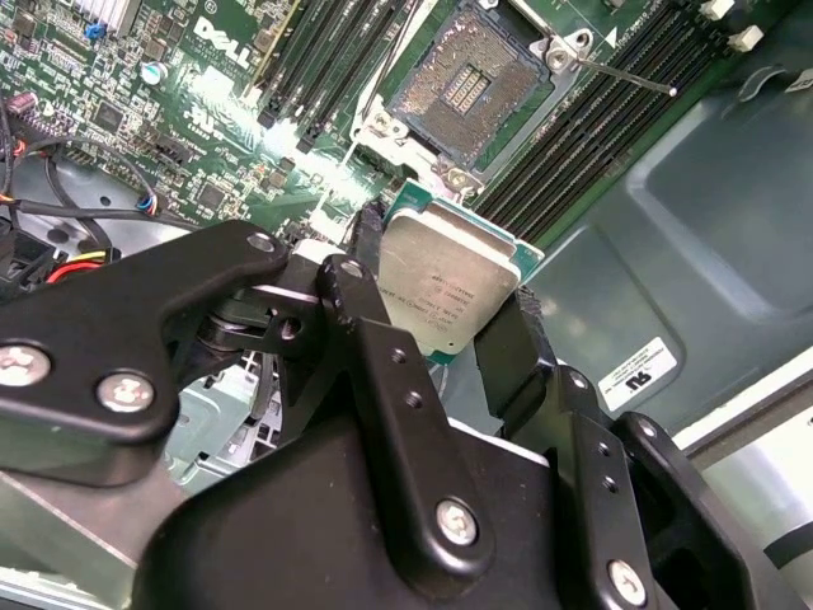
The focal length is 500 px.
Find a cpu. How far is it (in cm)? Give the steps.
Position in the image: (447, 284)
Edge pixels: (381, 239), (496, 312)
Apparent size = sqrt((496 - 381)**2 + (312 - 239)**2) = 136 px
Physical size ~ 4.2 cm
Distance from the camera = focal length * physical size / apparent size = 500 * 4.2 / 136 = 15.4 cm
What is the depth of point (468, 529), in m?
0.063
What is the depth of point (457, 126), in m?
0.241
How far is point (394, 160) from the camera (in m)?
0.241
